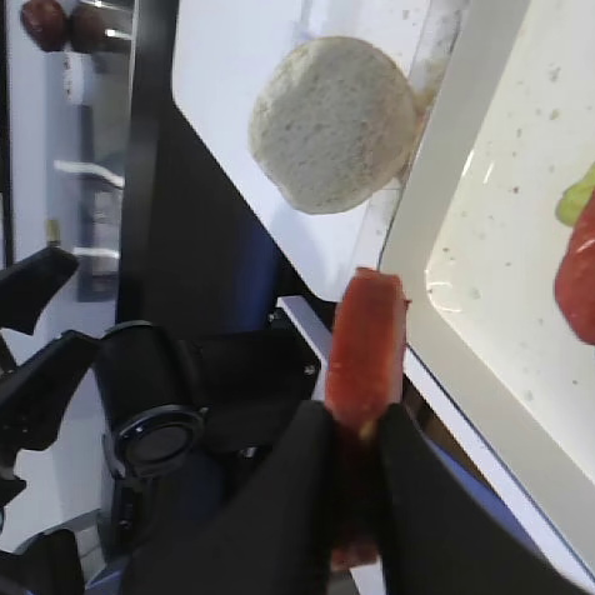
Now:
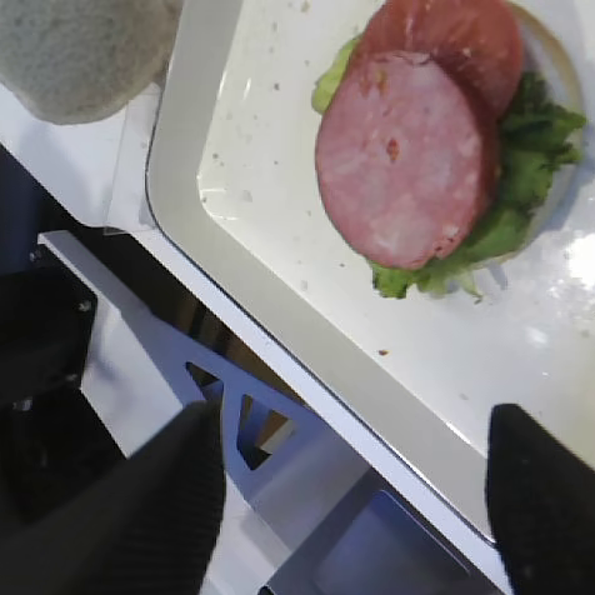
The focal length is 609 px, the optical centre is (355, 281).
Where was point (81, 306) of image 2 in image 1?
[307, 369]
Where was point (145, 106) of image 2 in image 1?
[385, 199]
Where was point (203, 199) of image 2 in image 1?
[429, 290]
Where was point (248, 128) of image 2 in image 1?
[482, 226]
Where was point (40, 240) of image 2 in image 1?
[278, 303]
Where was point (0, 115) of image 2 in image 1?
[262, 194]
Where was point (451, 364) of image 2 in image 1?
out of view
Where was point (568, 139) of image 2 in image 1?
out of view
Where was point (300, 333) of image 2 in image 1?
[518, 449]
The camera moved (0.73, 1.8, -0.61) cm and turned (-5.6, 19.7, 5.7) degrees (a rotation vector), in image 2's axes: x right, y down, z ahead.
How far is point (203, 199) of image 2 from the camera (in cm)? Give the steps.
In image 1: (429, 290)
Lens distortion: small
Corrected for the turn = (429, 290) rotated by (5.6, -19.7, -5.7) degrees = (215, 233)
Disparity in y = 233 - 199 = 34 px
Pixels from centre = 233 - 281 = -48 px
Depth = (focal length · move down - pixels from centre · move ahead) / disparity = (609 · 1.8 - (-48) · (-0.61)) / 34 = (1096.2 - 29.28) / 34 = 1066.92 / 34 = 31.4 cm
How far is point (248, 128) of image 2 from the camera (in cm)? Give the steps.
In image 1: (482, 226)
Lens distortion: small
Corrected for the turn = (482, 226) rotated by (5.6, -19.7, -5.7) degrees = (262, 164)
Disparity in y = 164 - 128 = 36 px
Pixels from centre = 164 - 281 = -117 px
Depth = (focal length · move down - pixels from centre · move ahead) / disparity = (609 · 1.8 - (-117) · (-0.61)) / 36 = (1096.2 - 71.37) / 36 = 1024.83 / 36 = 28.5 cm
